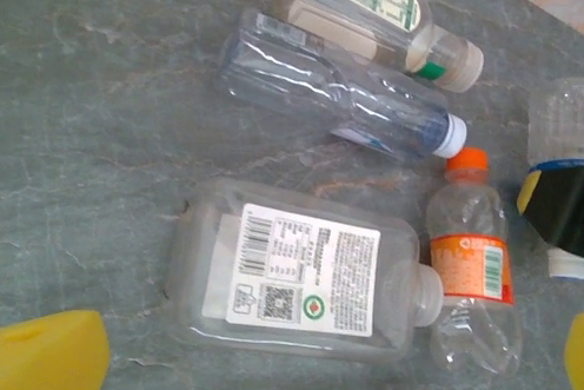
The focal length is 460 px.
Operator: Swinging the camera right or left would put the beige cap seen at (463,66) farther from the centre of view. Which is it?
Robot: Left.
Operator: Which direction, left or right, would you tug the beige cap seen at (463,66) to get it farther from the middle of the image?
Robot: Right.
